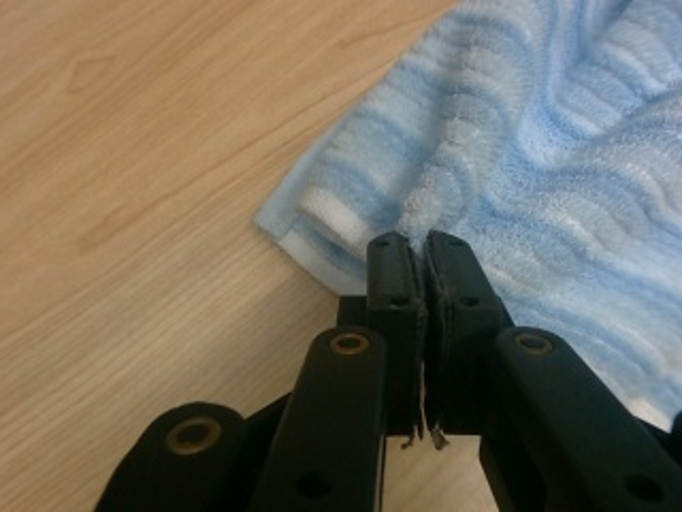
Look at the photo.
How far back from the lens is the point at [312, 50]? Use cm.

Somewhere near 18.0 cm.

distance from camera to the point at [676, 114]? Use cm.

The camera is 13.7 cm from the point at [676, 114].

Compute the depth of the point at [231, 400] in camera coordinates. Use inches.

The depth is 6.0 in.

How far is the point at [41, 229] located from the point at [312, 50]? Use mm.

119 mm or so.

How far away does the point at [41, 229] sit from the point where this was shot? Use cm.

The point at [41, 229] sits about 17.2 cm away.

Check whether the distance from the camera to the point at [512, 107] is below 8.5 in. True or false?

true

